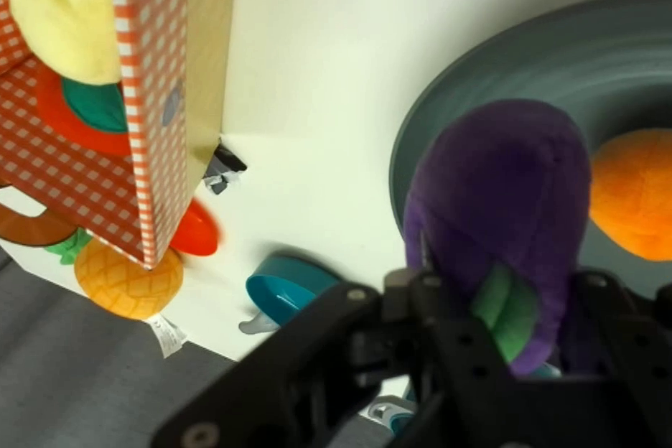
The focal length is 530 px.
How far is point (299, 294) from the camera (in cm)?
48.6
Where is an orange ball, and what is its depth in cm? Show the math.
Position in the image: (666, 174)
Edges: (663, 260), (668, 129)
Apparent size = sqrt((668 - 663)**2 + (260 - 129)**2) = 131 px
Physical size ~ 5.3 cm
Distance from the camera = focal length * physical size / apparent size = 530 * 5.3 / 131 = 21.4 cm
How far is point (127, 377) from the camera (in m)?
1.416
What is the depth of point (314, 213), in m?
0.393
